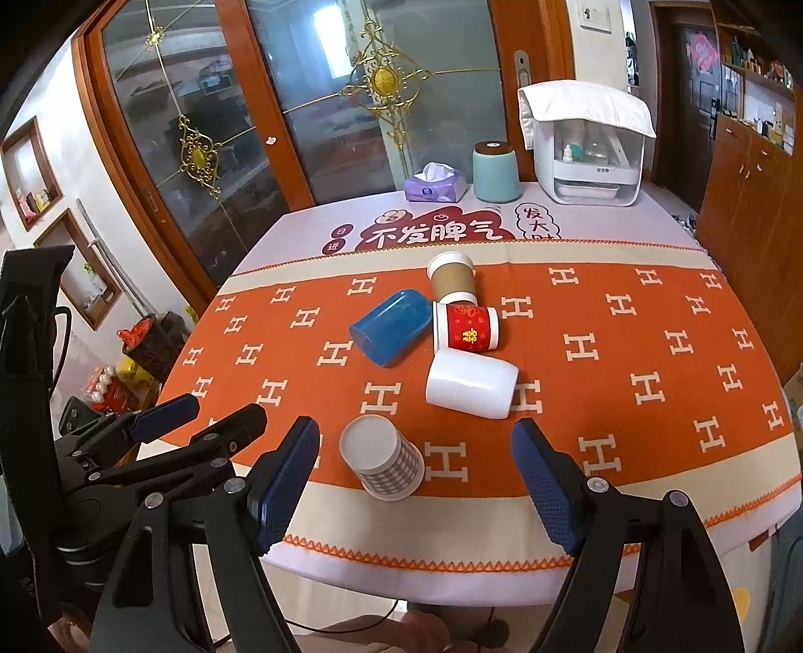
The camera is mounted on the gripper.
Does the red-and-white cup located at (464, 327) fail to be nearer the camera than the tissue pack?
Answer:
no
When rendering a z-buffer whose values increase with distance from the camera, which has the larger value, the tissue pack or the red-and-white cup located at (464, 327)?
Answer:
the tissue pack
